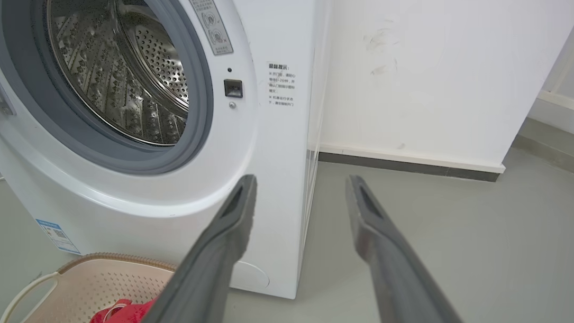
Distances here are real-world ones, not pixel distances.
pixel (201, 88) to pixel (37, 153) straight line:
0.388m
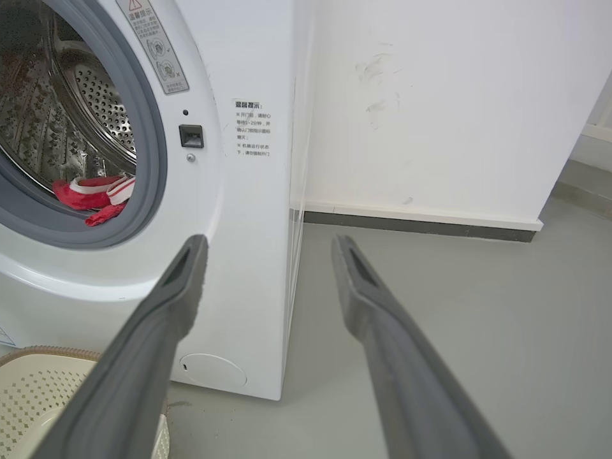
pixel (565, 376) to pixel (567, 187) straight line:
0.814m
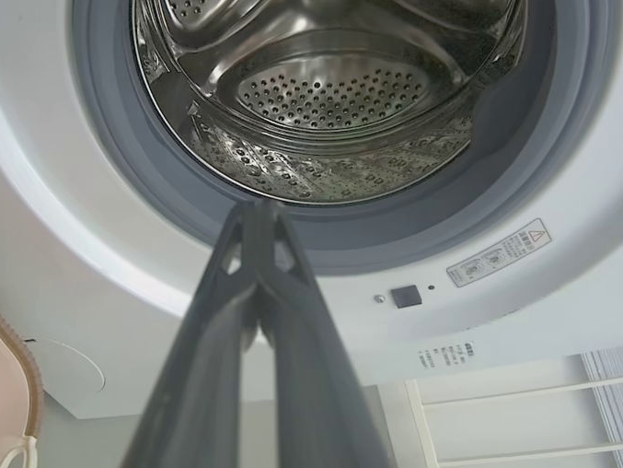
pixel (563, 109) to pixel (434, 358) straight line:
0.248m
